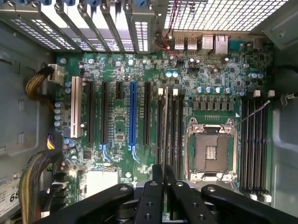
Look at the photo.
Q1. Jaw opening for the CPU socket located at (209, 149)?
A1. 76 millimeters

Q2. Can you tell how far the CPU socket located at (209, 149) is from the camera?
A2. 269 millimeters

